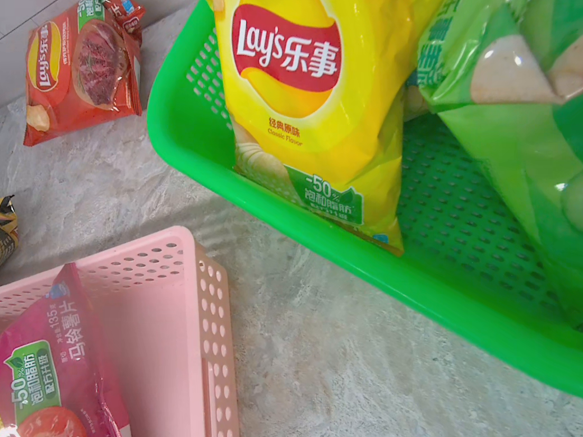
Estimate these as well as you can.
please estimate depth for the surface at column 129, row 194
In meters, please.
0.425 m
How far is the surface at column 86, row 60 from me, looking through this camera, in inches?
16.4 in
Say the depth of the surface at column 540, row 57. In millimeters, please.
154 mm
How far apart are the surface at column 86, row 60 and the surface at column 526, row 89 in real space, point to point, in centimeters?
43.5 cm
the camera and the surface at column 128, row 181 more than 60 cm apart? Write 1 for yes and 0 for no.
0
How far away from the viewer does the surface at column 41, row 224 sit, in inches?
18.7 in
